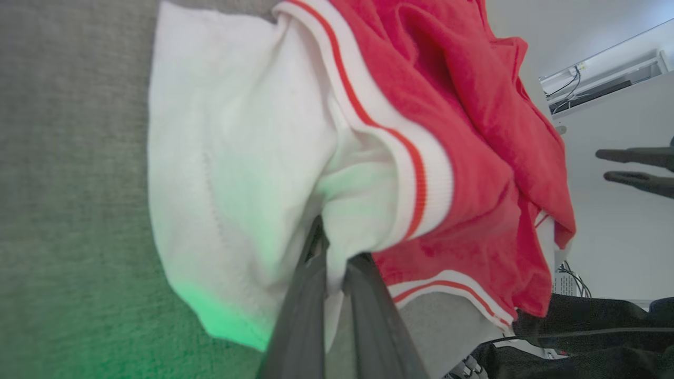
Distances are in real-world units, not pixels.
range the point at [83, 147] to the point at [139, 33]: 4.4 cm
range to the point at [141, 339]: 8.0 cm
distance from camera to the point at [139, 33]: 9.0 cm
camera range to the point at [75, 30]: 8.0 cm
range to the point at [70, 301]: 7.1 cm
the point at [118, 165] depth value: 8.1 cm
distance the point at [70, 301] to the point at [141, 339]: 2.3 cm
